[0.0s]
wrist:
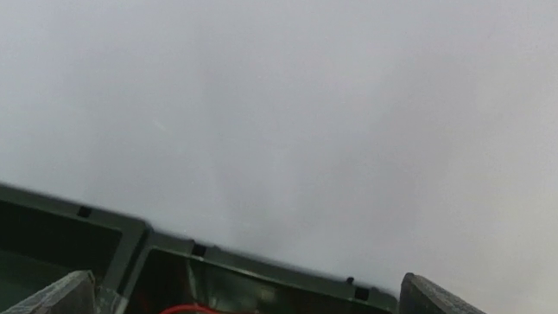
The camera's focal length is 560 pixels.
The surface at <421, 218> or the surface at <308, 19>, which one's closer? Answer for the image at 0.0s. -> the surface at <308, 19>
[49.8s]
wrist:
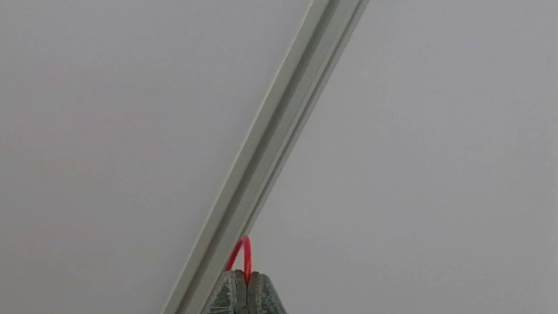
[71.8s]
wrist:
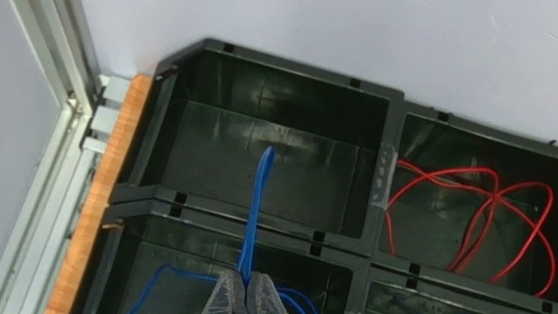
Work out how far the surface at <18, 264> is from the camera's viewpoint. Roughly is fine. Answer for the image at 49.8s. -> 43 centimetres
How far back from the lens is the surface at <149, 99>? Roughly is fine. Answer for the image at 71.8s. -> 42 centimetres
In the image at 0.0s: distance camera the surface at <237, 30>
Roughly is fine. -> 18 centimetres
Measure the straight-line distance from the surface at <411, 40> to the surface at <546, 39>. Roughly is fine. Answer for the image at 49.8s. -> 9 centimetres
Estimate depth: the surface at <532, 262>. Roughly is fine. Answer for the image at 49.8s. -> 42 centimetres
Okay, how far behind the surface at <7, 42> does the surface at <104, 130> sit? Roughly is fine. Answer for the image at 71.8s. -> 9 centimetres
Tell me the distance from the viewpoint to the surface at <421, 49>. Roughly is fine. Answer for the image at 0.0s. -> 17 centimetres
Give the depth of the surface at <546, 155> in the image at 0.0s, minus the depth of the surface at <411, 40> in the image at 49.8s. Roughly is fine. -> -26 centimetres
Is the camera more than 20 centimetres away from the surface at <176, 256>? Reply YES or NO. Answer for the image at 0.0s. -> YES
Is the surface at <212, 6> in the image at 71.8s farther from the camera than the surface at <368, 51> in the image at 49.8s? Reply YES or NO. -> NO
